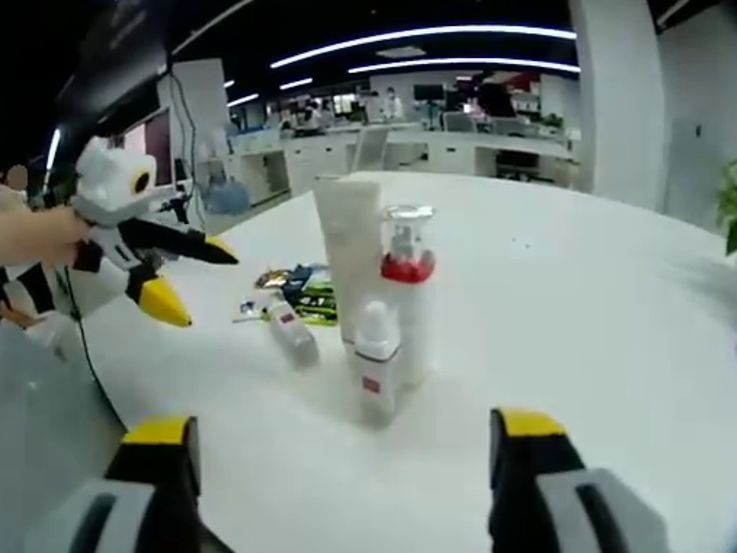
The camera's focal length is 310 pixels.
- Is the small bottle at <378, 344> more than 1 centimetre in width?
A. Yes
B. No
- A
